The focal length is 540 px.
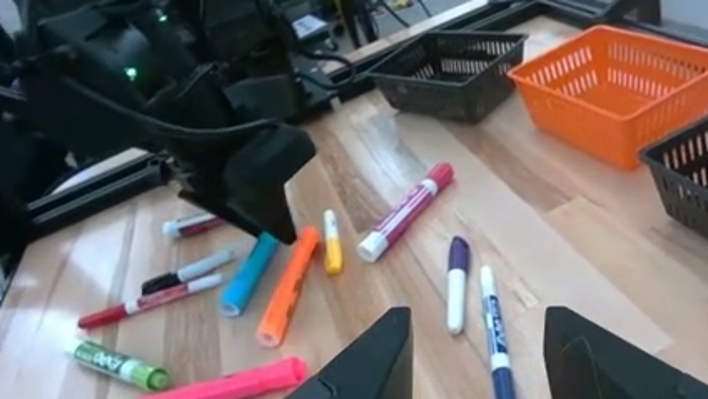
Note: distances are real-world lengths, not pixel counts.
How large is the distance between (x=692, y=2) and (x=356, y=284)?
9.431ft

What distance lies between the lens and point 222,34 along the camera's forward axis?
0.587 meters

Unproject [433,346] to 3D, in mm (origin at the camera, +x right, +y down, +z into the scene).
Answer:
(52, 95, 342)

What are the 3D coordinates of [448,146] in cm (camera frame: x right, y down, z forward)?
(9.5, -5.3, 53.8)

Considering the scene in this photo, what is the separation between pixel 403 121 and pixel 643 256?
33.7cm

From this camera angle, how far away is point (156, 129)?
0.348 m

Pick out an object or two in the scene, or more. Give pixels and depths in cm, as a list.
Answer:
- markers (496,353): 30.7 cm

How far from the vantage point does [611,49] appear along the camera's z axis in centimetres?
49.8

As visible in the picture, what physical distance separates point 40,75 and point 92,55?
0.097ft

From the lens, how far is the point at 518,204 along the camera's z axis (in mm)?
425

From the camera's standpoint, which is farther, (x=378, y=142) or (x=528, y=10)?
(x=528, y=10)

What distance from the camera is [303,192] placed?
1.863 ft

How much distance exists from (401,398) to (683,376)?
0.042 metres

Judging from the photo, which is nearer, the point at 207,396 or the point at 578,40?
the point at 207,396

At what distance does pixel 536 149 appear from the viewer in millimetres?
476

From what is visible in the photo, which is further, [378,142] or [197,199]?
[378,142]

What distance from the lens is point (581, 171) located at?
1.407 feet

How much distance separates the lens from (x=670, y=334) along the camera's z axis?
282 millimetres
